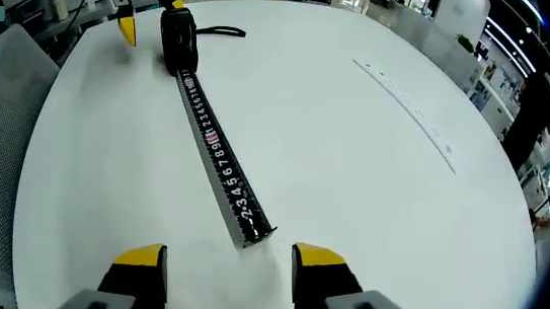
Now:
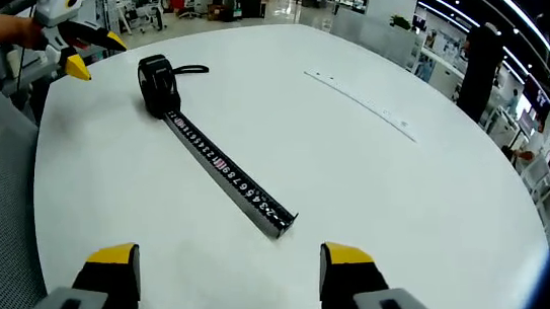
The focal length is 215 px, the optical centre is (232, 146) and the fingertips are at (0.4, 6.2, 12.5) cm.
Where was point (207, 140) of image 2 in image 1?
[208, 107]
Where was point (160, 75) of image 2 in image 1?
[179, 28]
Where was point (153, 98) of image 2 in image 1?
[170, 52]
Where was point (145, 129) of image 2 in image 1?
[155, 84]
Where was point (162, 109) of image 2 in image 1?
[177, 66]
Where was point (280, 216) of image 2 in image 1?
[256, 221]
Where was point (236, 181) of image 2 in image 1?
[221, 163]
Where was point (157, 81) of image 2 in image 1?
[174, 35]
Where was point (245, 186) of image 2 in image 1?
[229, 172]
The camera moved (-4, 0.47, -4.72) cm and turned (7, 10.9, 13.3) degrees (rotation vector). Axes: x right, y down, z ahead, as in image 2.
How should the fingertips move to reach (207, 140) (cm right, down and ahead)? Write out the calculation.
Same point in image 1: (208, 107)
Lens distortion: small
Corrected for the turn = (208, 107) rotated by (-7, -10.9, -13.3) degrees = (160, 144)
Parallax in x = 160 - 207 = -47 px
Pixels from centre = 160 - 232 = -72 px
Depth = (focal length * move right - pixels from centre * move ahead) / parallax = (215 * (-4) - (-72) * (-4.72)) / (-47) = (-860 - 339.84) / (-47) = -1199.84 / (-47) = 25.5 cm
Right of the camera = (x - centre x) * depth / focal length = (207 - 232) * 25.5 / 215 = -3.0 cm
Down from the camera = (y - centre y) * depth / focal length = (140 - 146) * 25.5 / 215 = -0.7 cm
Offset = (right, down, depth) - fingertips = (-3.0, -0.7, 25.5) - (0.4, 6.2, 12.5) = (-3.4, -6.9, 13.0) cm
If I closed now, would that point be between the fingertips? no
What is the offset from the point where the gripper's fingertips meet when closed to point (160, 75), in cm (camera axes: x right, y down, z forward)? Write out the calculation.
Same point in image 1: (179, 28)
Lens distortion: too large to triangulate
Depth ≈ 28.2 cm
Right of the camera ≈ -10.3 cm
Down from the camera ≈ -10.1 cm
Offset = (right, down, depth) - fingertips = (-10.3, -10.1, 28.2) - (0.4, 6.2, 12.5) = (-10.7, -16.3, 15.7) cm
If I closed now, would that point be between the fingertips? no
